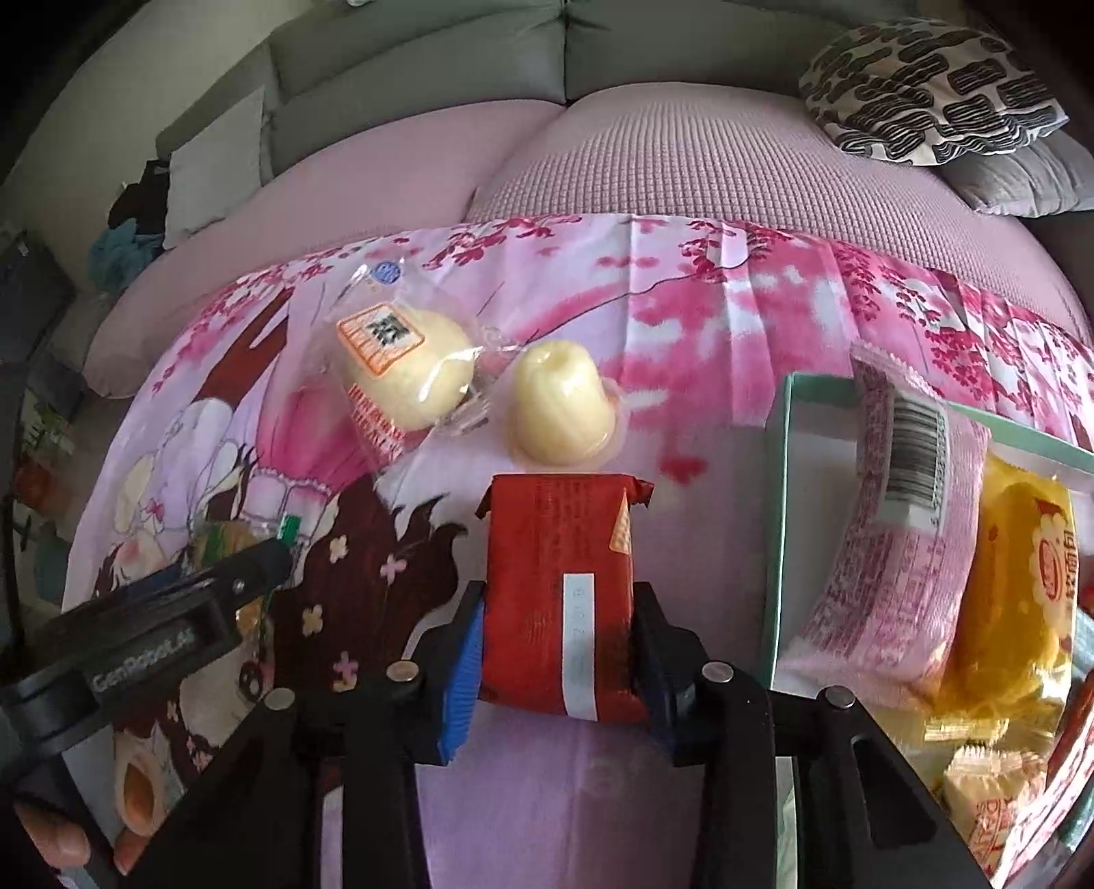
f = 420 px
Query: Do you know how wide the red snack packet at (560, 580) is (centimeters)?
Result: I'd estimate 3.9 centimeters.
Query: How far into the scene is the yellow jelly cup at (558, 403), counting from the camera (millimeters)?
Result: The camera is 128 millimeters from the yellow jelly cup at (558, 403).
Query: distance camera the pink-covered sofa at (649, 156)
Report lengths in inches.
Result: It's 10.3 inches away.
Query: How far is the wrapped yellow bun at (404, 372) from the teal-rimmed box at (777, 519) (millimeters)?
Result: Estimated: 128 millimeters.
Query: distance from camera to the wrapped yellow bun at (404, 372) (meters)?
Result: I'd say 0.139 meters.
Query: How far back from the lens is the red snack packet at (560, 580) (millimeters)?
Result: The depth is 108 millimeters.
